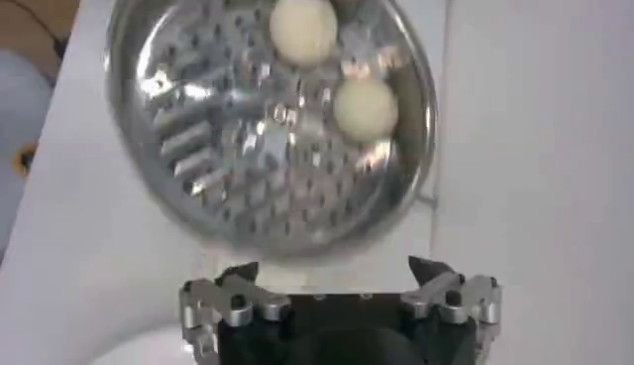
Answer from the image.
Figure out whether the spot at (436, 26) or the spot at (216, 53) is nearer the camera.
The spot at (216, 53)
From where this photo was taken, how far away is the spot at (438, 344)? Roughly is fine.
About 5 in
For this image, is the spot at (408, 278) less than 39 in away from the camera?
Yep
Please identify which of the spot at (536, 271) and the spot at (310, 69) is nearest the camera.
The spot at (310, 69)
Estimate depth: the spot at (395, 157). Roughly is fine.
About 14 in
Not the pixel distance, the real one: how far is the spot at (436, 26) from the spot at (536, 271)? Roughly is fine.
About 20 in
